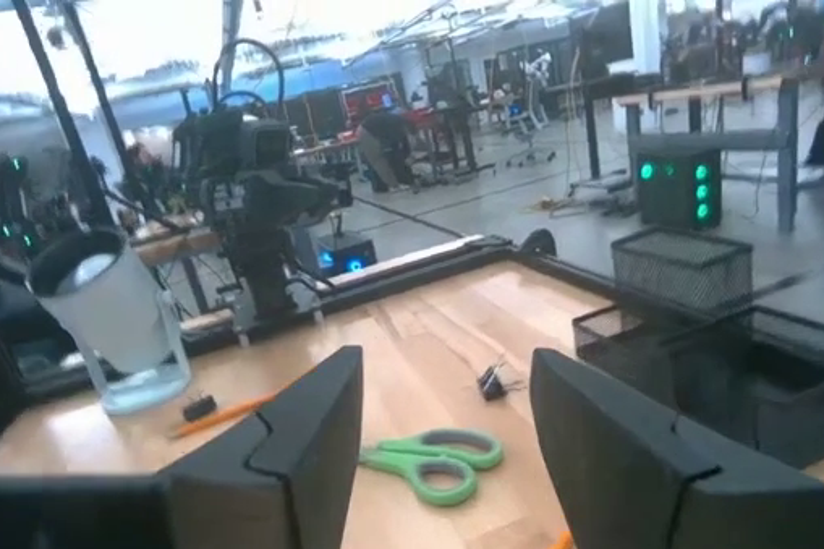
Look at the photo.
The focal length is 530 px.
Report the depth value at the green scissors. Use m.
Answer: ~0.396 meters
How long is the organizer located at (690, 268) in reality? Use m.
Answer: ~0.116 meters
